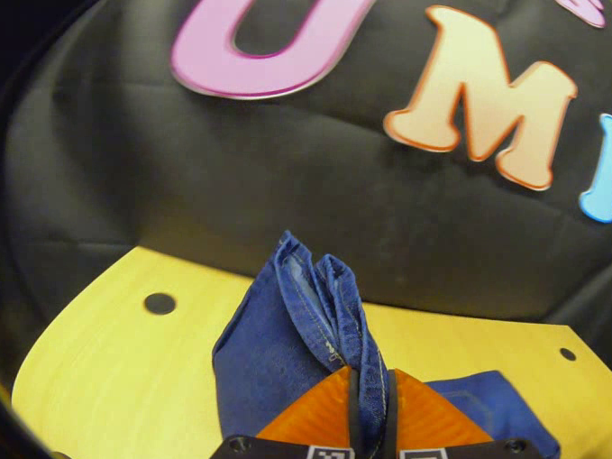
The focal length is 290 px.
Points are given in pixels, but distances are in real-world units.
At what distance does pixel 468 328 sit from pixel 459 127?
41.8cm

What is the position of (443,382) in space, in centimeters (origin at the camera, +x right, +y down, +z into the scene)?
(18.1, 24.7, 31.2)

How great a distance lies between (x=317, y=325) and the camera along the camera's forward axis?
0.492ft

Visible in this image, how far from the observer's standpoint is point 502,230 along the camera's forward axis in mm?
377

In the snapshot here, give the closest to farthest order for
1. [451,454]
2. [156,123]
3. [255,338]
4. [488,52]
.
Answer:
[451,454] < [255,338] < [488,52] < [156,123]

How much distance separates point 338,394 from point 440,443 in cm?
5.0

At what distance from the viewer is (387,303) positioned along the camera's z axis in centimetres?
48.6

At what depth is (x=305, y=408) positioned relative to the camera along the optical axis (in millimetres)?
91

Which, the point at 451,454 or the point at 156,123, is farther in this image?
the point at 156,123

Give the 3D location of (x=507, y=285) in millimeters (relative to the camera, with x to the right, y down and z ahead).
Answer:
(378, 120, 432)

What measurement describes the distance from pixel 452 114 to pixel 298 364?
0.359 m

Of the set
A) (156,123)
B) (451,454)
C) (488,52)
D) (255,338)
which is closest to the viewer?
(451,454)

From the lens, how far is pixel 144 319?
0.349 meters

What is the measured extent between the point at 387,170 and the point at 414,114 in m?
0.094

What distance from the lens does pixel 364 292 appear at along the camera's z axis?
479mm

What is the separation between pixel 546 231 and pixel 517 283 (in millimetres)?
137

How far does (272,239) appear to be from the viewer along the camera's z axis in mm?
449

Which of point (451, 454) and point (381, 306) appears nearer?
point (451, 454)

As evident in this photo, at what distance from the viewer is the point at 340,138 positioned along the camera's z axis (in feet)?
1.176

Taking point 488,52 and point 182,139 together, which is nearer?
point 488,52

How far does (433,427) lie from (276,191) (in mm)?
380

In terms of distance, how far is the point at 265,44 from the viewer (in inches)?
12.08

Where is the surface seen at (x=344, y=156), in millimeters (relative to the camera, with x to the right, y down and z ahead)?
(48, -111, 370)
